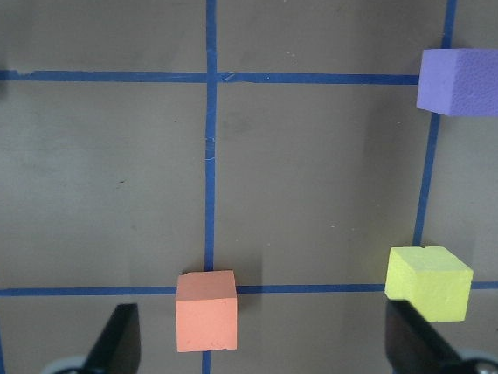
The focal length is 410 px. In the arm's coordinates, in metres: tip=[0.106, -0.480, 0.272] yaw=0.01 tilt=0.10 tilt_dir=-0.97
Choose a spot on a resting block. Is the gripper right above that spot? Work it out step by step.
Resting block: at (205, 295)
Spot straight below the gripper: (229, 172)
Offset right in the picture ≈ -0.028 m
Offset up in the picture ≈ -0.118 m
Picture right, in the arm's axes = (cos(yaw), sin(yaw)) = (cos(0.01), sin(0.01)) = (1.000, 0.010)
Picture up, in the arm's axes = (-sin(yaw), cos(yaw)) = (-0.010, 1.000)
Move = offset right × picture right + offset up × picture up = -0.028 × (1.000, 0.010) + (-0.118) × (-0.010, 1.000) = (-0.027, -0.118) m
New position = tip + move = (0.106, -0.480) + (-0.027, -0.118) = (0.079, -0.598) m
Distance to move = √((-0.027)² + (-0.118)²) = 0.121 m
Lined up (within 0.02 m)? 0.121 ≥ 0.02, so no
